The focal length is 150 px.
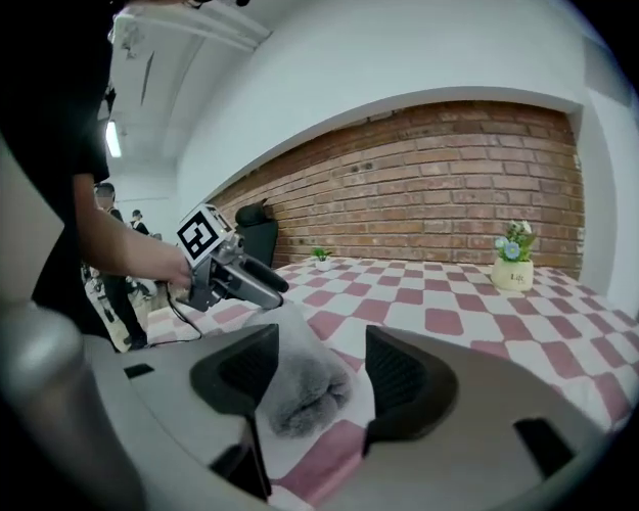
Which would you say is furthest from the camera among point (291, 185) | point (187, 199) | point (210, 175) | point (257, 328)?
point (187, 199)

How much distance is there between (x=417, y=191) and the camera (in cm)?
55.3

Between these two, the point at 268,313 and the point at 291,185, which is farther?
the point at 291,185

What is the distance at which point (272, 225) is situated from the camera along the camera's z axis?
94.8cm

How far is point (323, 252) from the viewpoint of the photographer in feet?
2.017

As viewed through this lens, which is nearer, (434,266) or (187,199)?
(434,266)

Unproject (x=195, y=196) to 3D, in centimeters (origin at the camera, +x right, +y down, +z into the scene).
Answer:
(-180.3, -84.6, 181.4)

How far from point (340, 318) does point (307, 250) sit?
2.286 feet

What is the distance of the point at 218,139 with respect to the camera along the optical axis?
1.179 meters

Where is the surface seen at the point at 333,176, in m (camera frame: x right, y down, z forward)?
(0.075, -0.417, 0.754)

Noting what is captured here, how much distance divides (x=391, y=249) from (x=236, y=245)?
0.632m

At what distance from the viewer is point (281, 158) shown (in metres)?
0.928

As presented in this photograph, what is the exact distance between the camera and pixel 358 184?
69.1cm

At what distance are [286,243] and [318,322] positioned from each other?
0.832 meters

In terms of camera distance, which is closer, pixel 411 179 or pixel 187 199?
pixel 411 179

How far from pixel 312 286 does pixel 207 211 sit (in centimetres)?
35.1

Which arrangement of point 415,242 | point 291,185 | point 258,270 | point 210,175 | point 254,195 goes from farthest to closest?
point 210,175 → point 254,195 → point 291,185 → point 415,242 → point 258,270

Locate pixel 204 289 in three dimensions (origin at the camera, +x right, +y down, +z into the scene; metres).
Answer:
(-0.165, 0.050, 0.191)

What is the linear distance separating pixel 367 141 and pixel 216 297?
2.704 ft

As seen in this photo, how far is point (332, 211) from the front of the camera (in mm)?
801

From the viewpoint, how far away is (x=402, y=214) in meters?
0.609

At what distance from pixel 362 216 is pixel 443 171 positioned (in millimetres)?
407

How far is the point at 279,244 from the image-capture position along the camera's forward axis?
110.2 centimetres
